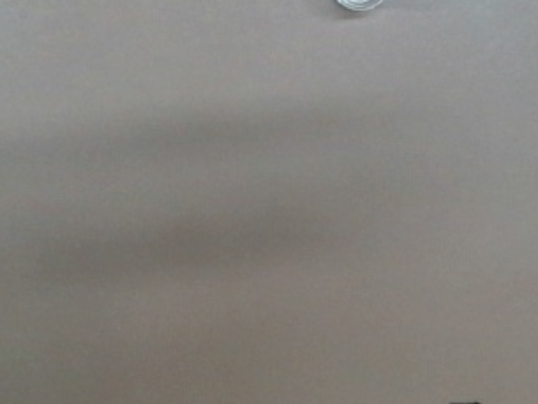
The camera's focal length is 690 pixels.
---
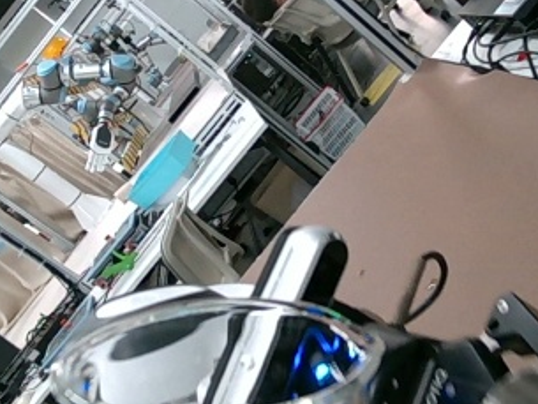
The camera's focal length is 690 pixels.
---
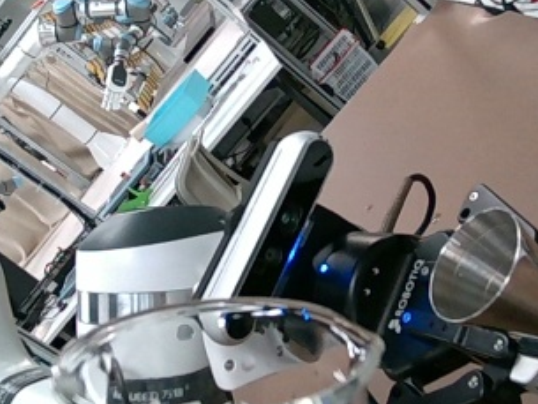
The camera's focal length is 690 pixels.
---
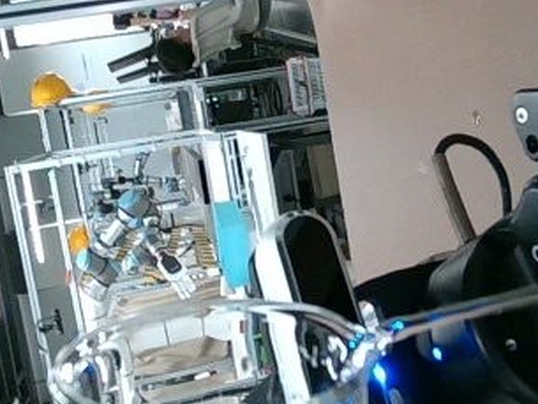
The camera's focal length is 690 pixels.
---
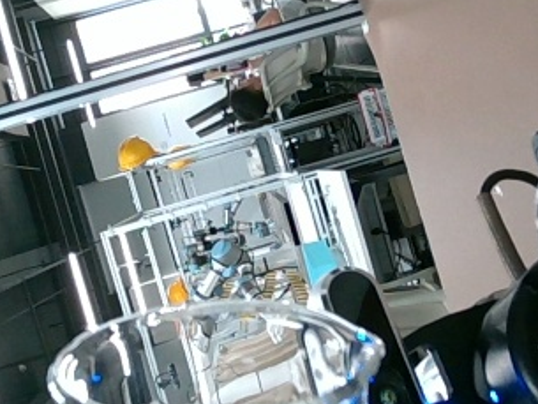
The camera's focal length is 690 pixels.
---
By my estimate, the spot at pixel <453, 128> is 40.7 inches from the camera.
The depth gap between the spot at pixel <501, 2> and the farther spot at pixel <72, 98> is 23.1 inches.
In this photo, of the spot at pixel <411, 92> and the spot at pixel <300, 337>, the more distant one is the spot at pixel <411, 92>.
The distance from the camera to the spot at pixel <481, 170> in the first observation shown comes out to 23.5 inches.
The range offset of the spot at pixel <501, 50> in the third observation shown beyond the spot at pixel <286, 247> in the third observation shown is 30.3 inches.
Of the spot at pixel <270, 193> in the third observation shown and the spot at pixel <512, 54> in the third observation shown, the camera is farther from the spot at pixel <512, 54> in the third observation shown.
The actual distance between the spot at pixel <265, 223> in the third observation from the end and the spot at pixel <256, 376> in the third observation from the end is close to 4.9 inches.
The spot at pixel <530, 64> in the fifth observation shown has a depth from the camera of 28.7 inches.
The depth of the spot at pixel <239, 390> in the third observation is 5.5 inches.
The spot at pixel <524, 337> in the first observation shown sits 25.0 inches from the camera.
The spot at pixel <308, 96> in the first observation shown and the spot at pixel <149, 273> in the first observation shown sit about 9.0 inches from each other.
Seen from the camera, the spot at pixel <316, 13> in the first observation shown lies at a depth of 22.8 inches.
